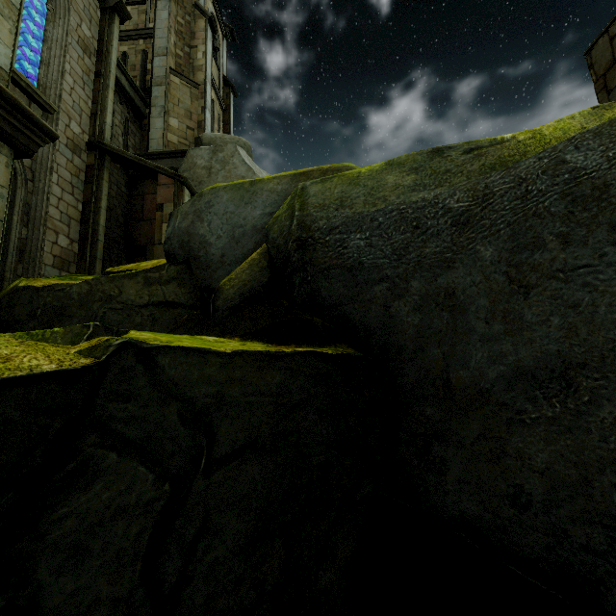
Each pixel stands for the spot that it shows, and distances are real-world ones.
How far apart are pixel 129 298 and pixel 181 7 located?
20056 millimetres

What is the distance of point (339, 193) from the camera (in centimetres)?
317

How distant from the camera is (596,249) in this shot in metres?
2.30

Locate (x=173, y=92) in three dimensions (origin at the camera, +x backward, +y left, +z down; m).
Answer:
(-14.68, 6.40, -10.25)

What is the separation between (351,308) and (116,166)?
13927 millimetres

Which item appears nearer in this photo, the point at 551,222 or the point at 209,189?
the point at 551,222

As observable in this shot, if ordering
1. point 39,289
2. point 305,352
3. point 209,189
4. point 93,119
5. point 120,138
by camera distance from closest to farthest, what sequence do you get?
point 305,352, point 39,289, point 209,189, point 93,119, point 120,138

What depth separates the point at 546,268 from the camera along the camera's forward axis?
243 cm

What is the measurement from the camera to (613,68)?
207 inches

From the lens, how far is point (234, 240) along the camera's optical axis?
489 centimetres

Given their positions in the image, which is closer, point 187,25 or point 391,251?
point 391,251

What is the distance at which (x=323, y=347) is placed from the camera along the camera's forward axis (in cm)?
265

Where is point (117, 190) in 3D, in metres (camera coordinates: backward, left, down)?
(-12.45, 7.69, -4.77)

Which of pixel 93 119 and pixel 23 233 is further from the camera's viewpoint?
pixel 93 119

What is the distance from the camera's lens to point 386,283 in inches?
112

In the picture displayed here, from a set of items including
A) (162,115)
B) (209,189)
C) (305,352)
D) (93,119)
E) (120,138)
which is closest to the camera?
(305,352)

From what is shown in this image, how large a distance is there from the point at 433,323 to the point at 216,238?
365cm

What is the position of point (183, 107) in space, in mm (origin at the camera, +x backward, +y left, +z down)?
(-14898, 6029, -9707)

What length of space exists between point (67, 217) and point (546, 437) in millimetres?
12355

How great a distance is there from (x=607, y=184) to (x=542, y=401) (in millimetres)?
1706

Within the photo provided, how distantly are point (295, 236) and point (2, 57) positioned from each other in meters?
5.18

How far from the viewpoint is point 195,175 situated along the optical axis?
12.4m

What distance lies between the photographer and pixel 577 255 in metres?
2.34
